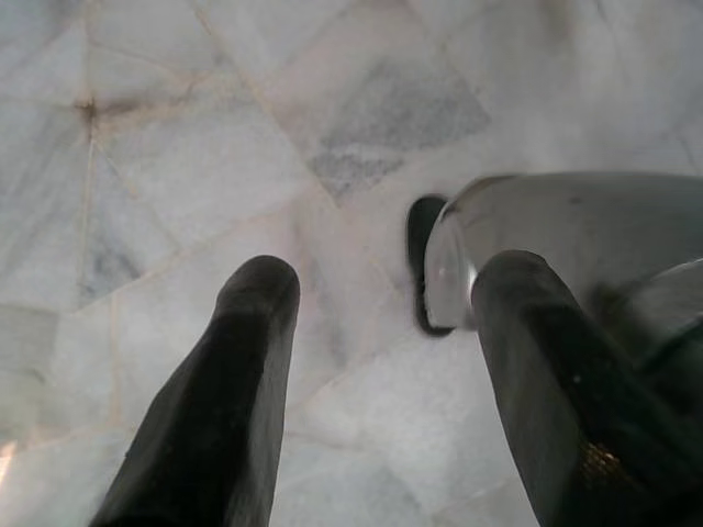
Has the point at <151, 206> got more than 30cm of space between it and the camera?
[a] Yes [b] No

[a]

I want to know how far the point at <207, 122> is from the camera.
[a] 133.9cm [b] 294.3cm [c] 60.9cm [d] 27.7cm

[c]

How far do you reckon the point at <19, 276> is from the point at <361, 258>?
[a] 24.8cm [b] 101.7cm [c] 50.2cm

[c]

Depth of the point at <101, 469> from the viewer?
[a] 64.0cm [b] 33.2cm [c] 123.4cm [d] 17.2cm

[a]

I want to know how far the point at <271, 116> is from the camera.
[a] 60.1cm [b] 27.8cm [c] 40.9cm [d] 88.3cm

[a]

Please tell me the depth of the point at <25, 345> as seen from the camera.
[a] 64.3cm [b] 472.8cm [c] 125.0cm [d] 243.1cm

[a]

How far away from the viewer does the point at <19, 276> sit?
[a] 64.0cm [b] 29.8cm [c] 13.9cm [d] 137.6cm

[a]

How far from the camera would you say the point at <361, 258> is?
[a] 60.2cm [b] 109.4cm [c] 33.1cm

[a]

